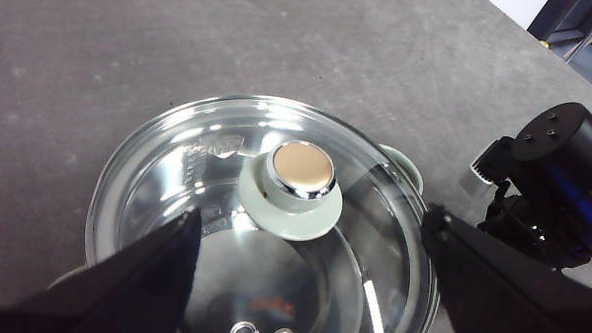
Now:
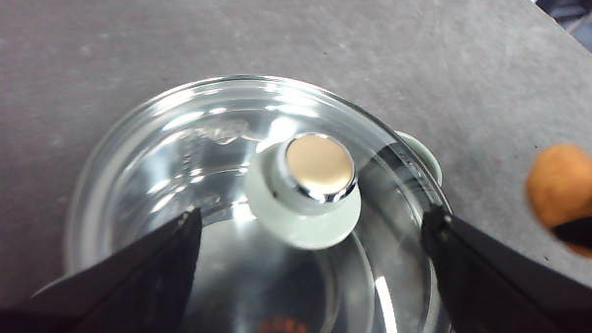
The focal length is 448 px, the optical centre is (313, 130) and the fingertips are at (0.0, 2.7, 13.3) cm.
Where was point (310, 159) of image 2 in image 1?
[294, 163]
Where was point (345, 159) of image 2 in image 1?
[326, 162]
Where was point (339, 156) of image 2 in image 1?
[320, 160]
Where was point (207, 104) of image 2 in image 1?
[205, 121]
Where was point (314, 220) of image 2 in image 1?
[301, 216]
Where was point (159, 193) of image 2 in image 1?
[166, 201]
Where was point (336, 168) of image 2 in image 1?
[318, 170]
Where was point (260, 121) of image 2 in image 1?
[253, 136]
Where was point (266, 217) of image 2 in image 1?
[258, 216]
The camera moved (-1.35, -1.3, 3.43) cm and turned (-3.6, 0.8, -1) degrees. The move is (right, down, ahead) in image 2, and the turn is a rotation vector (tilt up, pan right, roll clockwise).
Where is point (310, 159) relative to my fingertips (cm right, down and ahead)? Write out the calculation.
In image 1: (294, 163)
Lens distortion: small
With the camera's turn undone = (294, 163) rotated by (3.6, -0.8, 1) degrees = (287, 134)
Shift in y = 134 − 159 = -25 px
Pixels from centre = 134 − 130 = 4 px
Depth = (focal length × move down − pixels from centre × move ahead) / shift = (448 × (-1.3) − 4 × 3.43) / (-25) = (-582.4 − 13.72) / (-25) = -596.12 / (-25) = 23.8 cm
Right of the camera = (x − centre x) × depth / focal length = (310 − 313) × 23.8 / 448 = -0.2 cm
Down from the camera = (y − centre y) × depth / focal length = (159 − 130) × 23.8 / 448 = 1.5 cm
From the fingertips = (right, down, depth) − fingertips = (-0.2, 1.5, 23.8) − (0.0, 2.7, 13.3) = (-0.2, -1.2, 10.5) cm
Is that point where the fingertips would close? no
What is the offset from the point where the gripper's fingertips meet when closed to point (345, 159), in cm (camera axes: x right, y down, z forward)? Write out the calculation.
In image 1: (326, 162)
Lens distortion: small
With the camera's turn undone = (326, 162) rotated by (3.6, -0.8, 1) degrees = (319, 134)
Shift in x = 319 − 345 = -26 px
Pixels from centre = 319 − 313 = 6 px
Depth = (focal length × move right − pixels from centre × move ahead) / shift = (448 × (-1.35) − 6 × 3.43) / (-26) = (-604.8 − 20.58) / (-26) = -625.38 / (-26) = 24.1 cm
Right of the camera = (x − centre x) × depth / focal length = (345 − 313) × 24.1 / 448 = 1.7 cm
Down from the camera = (y − centre y) × depth / focal length = (159 − 130) × 24.1 / 448 = 1.6 cm
From the fingertips = (right, down, depth) − fingertips = (1.7, 1.6, 24.1) − (0.0, 2.7, 13.3) = (1.7, -1.1, 10.8) cm
Is that point where the fingertips would close? no
